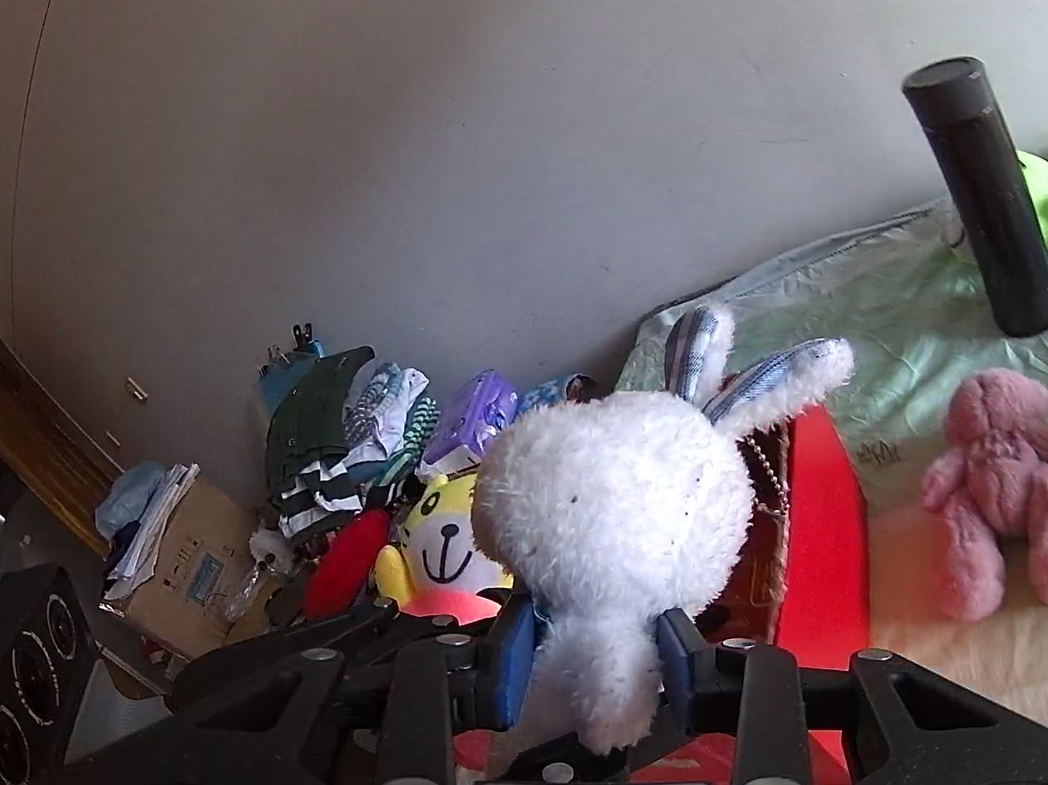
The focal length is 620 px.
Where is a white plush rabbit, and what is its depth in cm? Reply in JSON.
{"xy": [610, 497], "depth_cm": 12.7}
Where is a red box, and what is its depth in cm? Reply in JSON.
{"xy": [825, 522], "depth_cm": 28.3}
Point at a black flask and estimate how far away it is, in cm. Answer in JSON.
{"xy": [982, 199], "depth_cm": 32.5}
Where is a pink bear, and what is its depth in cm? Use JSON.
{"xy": [1003, 484], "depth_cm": 28.0}
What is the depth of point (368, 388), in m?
0.841
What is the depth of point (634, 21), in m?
0.524
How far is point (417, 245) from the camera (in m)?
0.830
